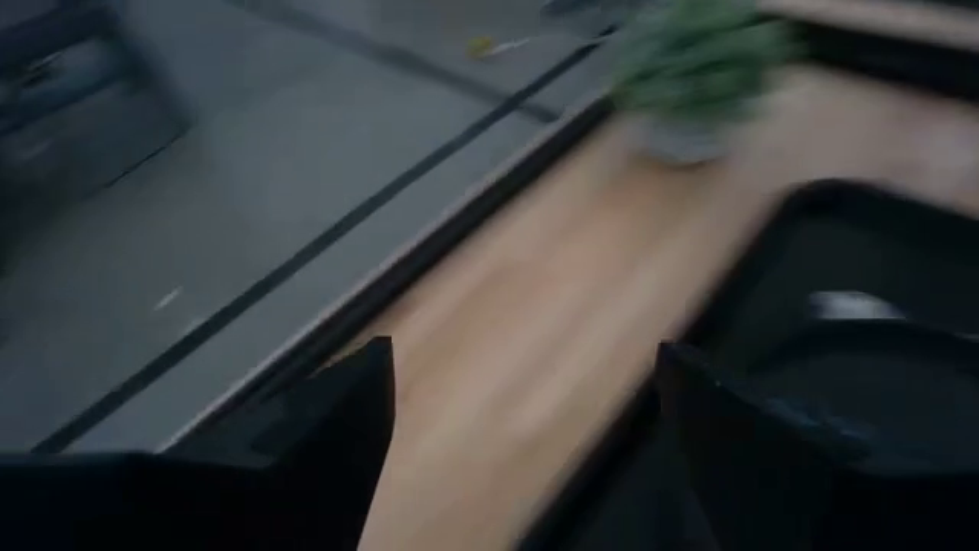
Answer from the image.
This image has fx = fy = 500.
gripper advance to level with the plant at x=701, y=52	31.3 cm
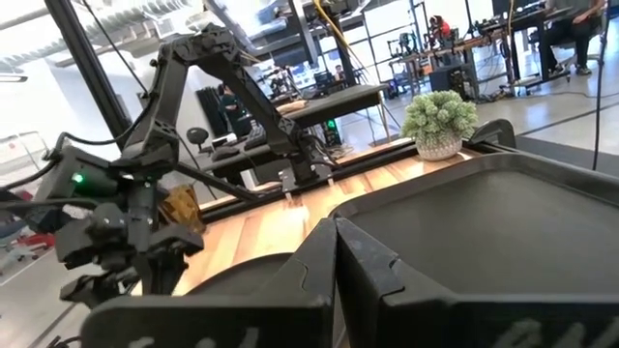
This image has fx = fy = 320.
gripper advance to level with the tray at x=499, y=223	26.8 cm
